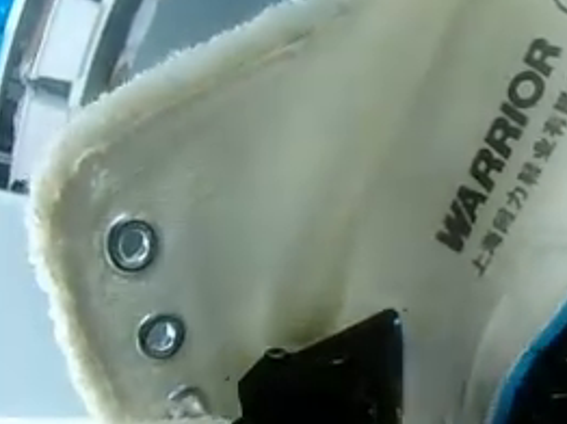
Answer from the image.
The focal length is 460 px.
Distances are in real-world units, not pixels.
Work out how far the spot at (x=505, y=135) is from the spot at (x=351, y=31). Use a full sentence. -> Measured point to point, the spot at (x=505, y=135) and the spot at (x=351, y=31) are 1.5 in apart.
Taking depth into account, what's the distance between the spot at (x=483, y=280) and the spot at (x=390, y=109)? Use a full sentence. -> The segment joining the spot at (x=483, y=280) and the spot at (x=390, y=109) has a length of 1.6 in.
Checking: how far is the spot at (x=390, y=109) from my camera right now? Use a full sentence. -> From the viewpoint of this photo, the spot at (x=390, y=109) is 3.6 in away.
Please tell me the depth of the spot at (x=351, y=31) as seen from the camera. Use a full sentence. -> The camera sees the spot at (x=351, y=31) at a depth of 3.2 in.
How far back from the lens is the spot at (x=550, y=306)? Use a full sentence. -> The camera sees the spot at (x=550, y=306) at a depth of 2.8 in.
